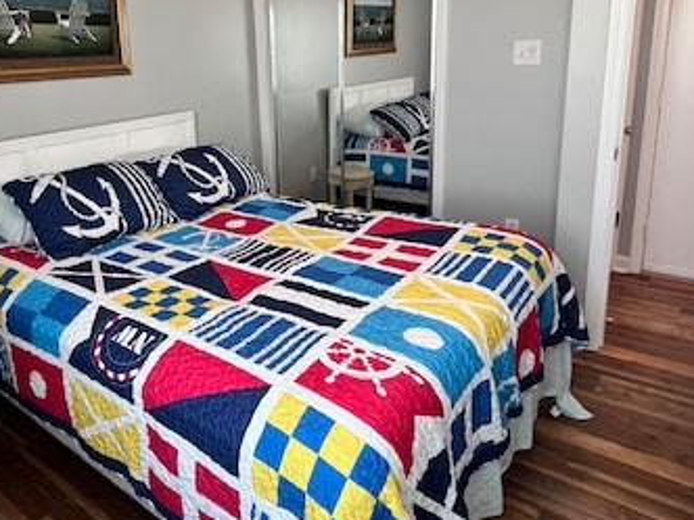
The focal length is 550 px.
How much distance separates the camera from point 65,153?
2.41m

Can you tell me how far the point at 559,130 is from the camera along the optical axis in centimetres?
272

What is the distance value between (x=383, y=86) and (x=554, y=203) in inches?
48.2

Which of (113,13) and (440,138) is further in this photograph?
(440,138)

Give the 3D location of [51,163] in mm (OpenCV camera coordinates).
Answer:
(-1396, -448, 2357)

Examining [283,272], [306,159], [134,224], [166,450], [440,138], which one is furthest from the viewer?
[306,159]

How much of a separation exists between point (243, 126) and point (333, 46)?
2.53 ft

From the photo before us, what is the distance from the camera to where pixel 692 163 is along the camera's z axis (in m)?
3.40

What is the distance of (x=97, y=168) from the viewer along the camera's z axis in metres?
2.23

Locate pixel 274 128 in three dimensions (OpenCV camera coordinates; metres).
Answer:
(-0.50, -0.90, 3.60)

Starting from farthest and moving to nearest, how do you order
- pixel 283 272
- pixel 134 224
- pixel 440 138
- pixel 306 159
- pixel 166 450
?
pixel 306 159, pixel 440 138, pixel 134 224, pixel 283 272, pixel 166 450

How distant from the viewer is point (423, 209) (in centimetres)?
338

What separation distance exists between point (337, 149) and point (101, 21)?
171 centimetres

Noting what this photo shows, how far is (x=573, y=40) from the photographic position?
2394mm

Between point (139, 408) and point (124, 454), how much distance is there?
0.60 feet

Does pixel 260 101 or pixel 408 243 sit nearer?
pixel 408 243

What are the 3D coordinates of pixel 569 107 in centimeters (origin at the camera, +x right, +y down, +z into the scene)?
(93, -67, 249)

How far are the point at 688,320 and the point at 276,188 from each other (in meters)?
2.36

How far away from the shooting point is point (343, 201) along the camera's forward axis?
369 cm

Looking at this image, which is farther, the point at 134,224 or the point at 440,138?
the point at 440,138

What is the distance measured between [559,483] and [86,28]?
2656 millimetres

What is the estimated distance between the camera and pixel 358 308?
1610 mm

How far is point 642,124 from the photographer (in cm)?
343
